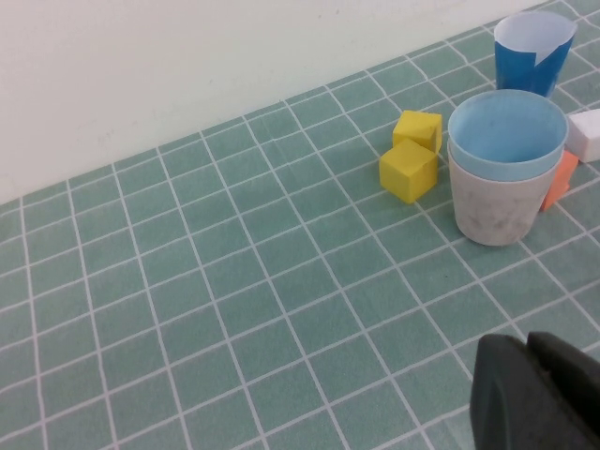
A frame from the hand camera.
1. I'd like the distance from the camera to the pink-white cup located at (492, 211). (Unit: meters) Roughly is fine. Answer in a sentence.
The pink-white cup located at (492, 211) sits 0.41 meters from the camera.
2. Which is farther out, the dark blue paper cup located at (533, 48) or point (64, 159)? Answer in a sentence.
Between the dark blue paper cup located at (533, 48) and point (64, 159), the greater distance from the camera belongs to point (64, 159).
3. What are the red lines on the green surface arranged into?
The lines on the green surface are whitish rather than red, and they form a grid.
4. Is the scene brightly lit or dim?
The scene is brightly and evenly lit.
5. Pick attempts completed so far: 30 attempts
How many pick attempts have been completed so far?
30 pick attempts have been completed so far.
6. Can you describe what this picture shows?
A green surface with a pale grid holds a few cups and some coloured blocks near the upper right, with a dark gripper part at the lower right and a plain pale area behind.
